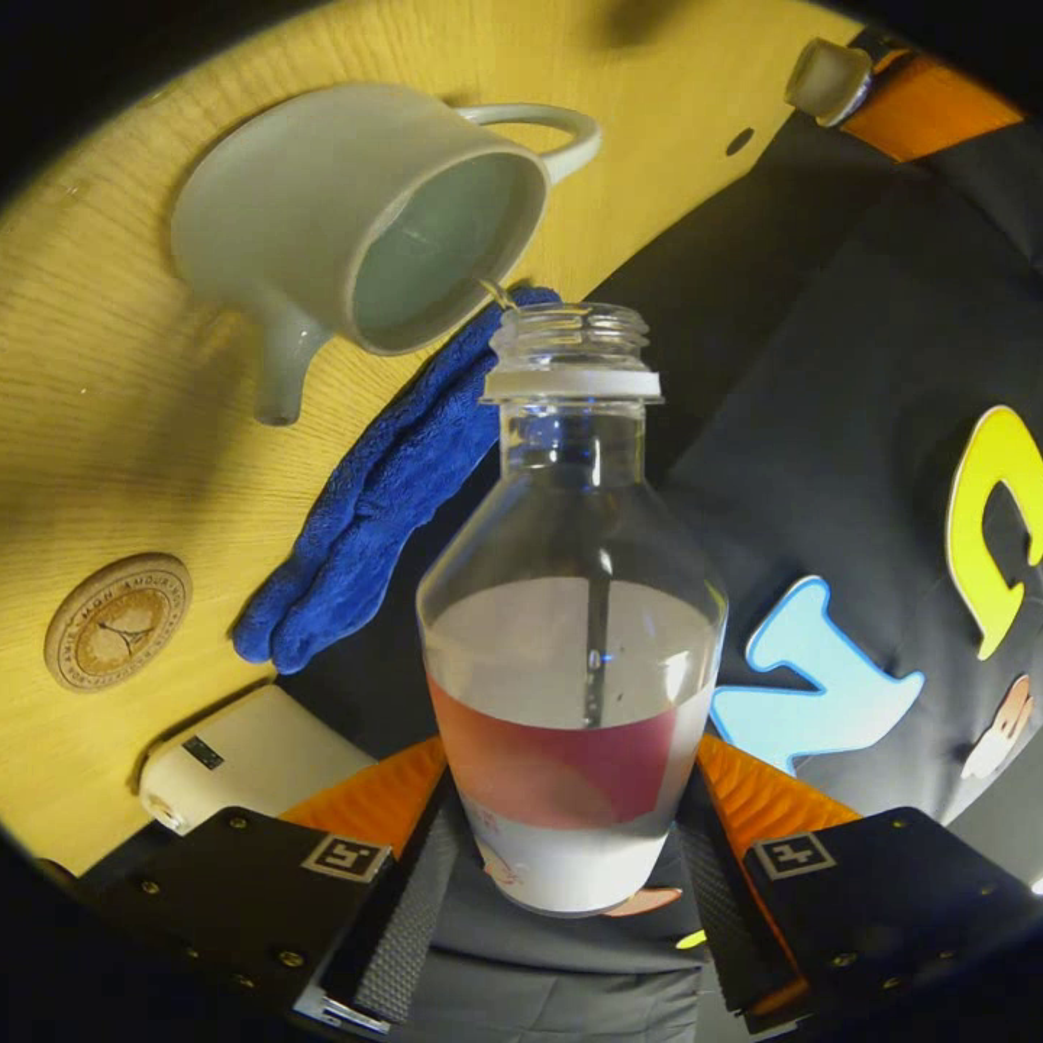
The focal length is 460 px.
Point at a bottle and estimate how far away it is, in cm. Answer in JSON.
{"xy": [568, 591], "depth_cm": 7.8}
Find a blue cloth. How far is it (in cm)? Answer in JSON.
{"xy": [387, 461], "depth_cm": 27.0}
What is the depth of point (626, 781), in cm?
8.3
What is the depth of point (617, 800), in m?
0.09
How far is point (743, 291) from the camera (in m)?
0.40
